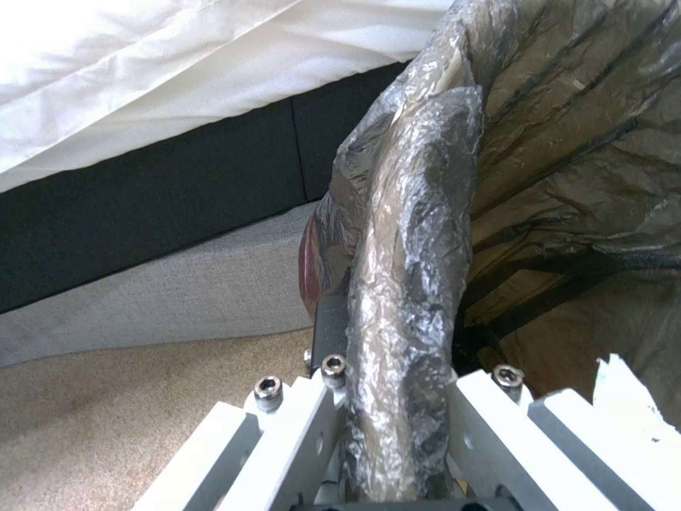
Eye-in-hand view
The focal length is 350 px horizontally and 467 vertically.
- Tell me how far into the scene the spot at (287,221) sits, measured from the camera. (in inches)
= 19.6
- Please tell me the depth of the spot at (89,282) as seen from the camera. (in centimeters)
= 47.4
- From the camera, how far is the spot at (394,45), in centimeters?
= 36.3
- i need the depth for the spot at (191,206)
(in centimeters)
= 43.8
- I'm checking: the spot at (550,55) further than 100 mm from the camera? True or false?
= true
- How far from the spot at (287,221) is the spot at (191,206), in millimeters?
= 130
